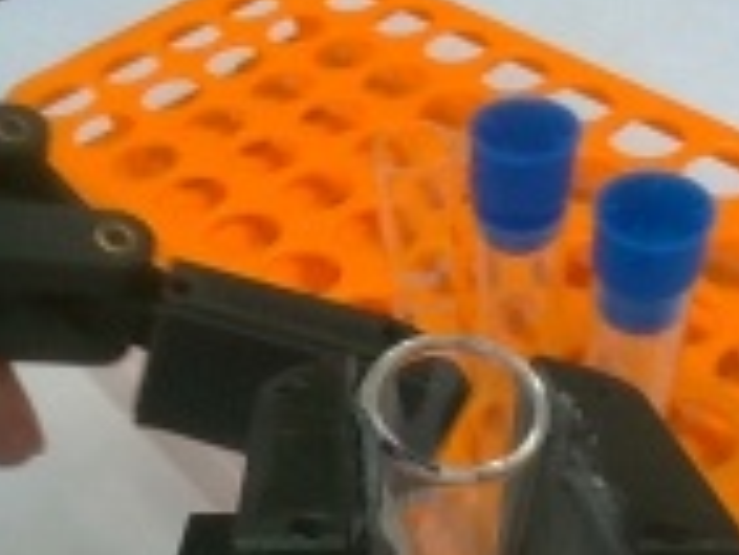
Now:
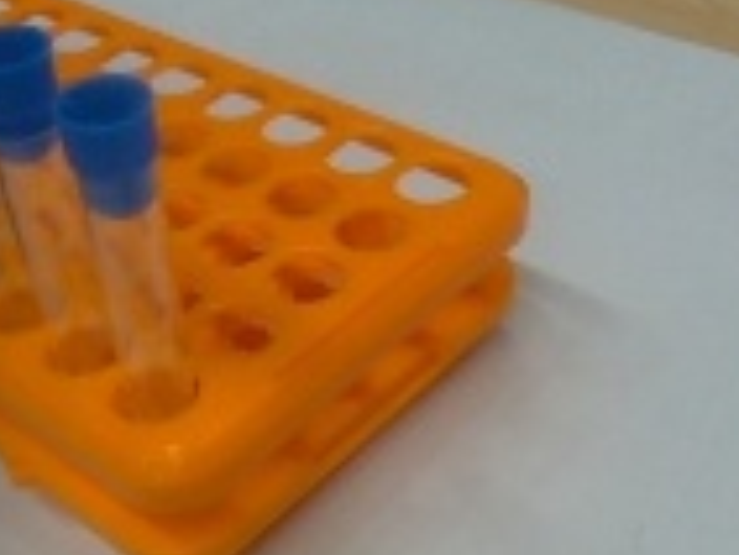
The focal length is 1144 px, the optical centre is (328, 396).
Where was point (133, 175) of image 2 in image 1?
[670, 297]
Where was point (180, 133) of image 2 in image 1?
[587, 171]
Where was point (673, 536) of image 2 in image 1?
out of view
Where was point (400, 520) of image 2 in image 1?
out of view
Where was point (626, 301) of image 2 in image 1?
out of view
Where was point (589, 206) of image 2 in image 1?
out of view
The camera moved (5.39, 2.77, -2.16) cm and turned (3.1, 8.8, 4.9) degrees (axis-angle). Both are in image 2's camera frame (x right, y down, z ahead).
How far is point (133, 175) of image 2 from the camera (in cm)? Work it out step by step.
In image 1: (670, 297)
Lens distortion: small
Without the rotation = (670, 297) rotated by (-3.1, -8.8, -4.9) degrees = (478, 341)
Disparity in x = 478 - 133 = 345 px
Pixels from centre = 478 - 328 = 150 px
Depth = (focal length * move right - pixels from centre * move ahead) / disparity = (1144 * 5.39 - 150 * (-2.16)) / 345 = (6166.16 - (-324)) / 345 = 6490.16 / 345 = 18.8 cm
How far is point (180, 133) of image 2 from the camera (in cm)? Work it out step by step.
In image 1: (587, 171)
Lens distortion: small
Without the rotation = (587, 171) rotated by (-3.1, -8.8, -4.9) degrees = (389, 226)
Disparity in x = 389 - 180 = 209 px
Pixels from centre = 389 - 328 = 61 px
Depth = (focal length * move right - pixels from centre * move ahead) / disparity = (1144 * 5.39 - 61 * (-2.16)) / 209 = (6166.16 - (-131.76)) / 209 = 6297.92 / 209 = 30.1 cm
